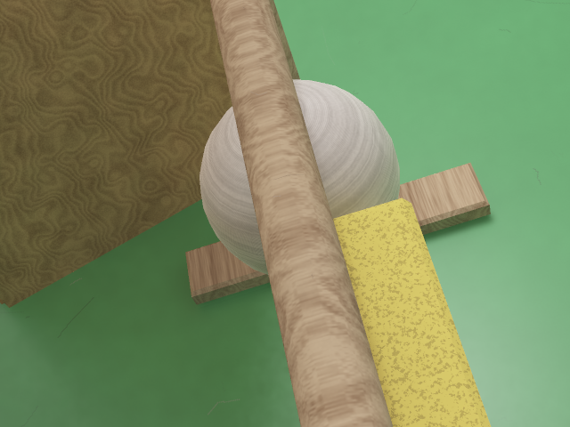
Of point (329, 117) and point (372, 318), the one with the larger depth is point (329, 117).
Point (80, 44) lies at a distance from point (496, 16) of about 263 millimeters.
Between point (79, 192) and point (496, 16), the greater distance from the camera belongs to point (496, 16).
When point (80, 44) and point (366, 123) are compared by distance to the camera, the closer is point (366, 123).
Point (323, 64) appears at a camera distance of 533 millimeters.
